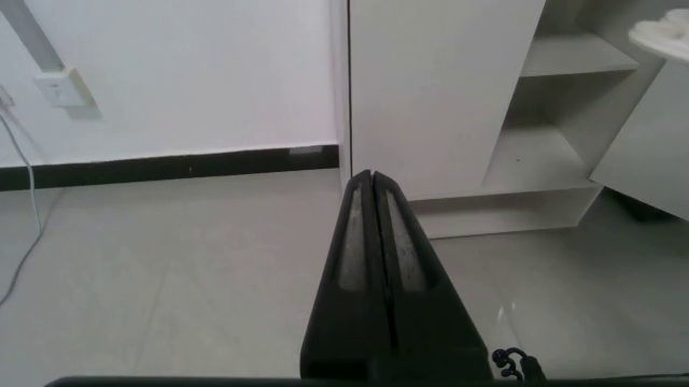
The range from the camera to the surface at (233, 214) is 75 cm.
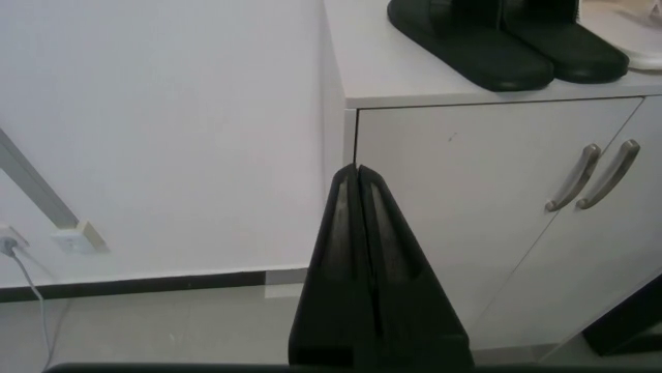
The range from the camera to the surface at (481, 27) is 29 cm.
